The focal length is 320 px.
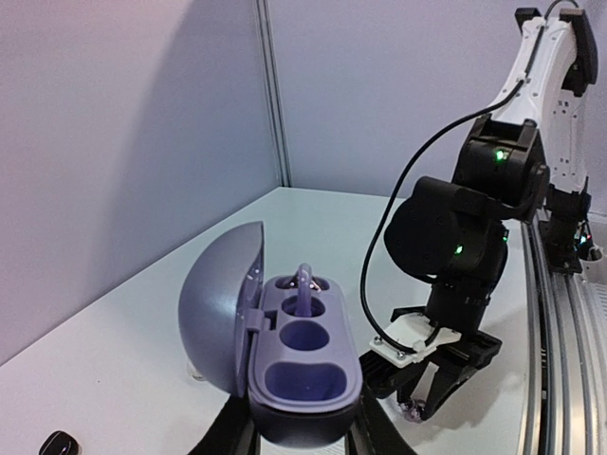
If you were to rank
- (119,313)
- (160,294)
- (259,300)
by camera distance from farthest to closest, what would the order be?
(160,294) > (119,313) > (259,300)

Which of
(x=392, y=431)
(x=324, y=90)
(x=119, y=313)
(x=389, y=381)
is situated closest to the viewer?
(x=392, y=431)

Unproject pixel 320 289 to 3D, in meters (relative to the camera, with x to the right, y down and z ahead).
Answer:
(0.006, 0.021, 0.101)

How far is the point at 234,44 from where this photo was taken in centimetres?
77.0

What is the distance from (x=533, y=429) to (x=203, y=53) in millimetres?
914

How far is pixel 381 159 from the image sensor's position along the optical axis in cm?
86.2

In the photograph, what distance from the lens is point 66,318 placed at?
48.1cm

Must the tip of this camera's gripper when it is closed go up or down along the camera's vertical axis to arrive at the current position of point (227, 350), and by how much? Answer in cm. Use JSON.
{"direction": "up", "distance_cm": 2.2}

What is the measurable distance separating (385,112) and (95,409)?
0.871 m

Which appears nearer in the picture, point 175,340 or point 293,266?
point 175,340

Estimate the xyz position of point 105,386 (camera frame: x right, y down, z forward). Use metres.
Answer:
(-0.266, 0.223, 0.345)

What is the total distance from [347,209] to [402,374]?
1.926 ft

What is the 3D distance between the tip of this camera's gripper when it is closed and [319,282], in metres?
0.036

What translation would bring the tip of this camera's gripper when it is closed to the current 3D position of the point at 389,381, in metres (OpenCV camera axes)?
(0.065, 0.064, 0.119)

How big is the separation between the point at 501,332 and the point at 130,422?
48.6 cm

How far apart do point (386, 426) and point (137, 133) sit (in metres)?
0.664

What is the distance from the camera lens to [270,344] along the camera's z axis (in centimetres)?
7.5

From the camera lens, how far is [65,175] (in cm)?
46.3

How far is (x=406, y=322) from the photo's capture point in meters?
0.267

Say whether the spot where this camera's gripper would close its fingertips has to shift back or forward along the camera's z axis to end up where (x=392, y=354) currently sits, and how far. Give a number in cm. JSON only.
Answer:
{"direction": "forward", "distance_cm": 13.0}

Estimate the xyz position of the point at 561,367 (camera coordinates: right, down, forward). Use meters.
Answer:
(0.324, 0.180, 0.281)

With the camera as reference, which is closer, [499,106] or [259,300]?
[259,300]

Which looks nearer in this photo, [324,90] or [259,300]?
[259,300]

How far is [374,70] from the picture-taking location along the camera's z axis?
76.1 cm

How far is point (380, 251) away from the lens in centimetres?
59.2

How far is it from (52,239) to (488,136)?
2.106 ft

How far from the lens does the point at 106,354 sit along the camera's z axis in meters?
0.400
